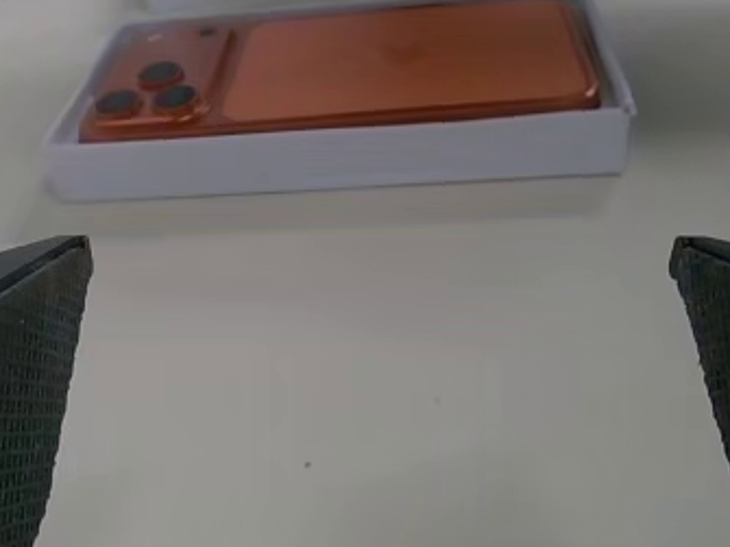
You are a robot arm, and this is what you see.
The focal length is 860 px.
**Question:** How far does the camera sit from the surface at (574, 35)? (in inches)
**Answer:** 10.8

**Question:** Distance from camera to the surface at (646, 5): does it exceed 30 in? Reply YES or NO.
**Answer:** NO

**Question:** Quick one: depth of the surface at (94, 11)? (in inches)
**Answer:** 15.2

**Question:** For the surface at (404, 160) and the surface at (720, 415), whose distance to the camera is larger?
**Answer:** surface at (404, 160)

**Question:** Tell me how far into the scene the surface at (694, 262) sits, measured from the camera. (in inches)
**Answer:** 4.0

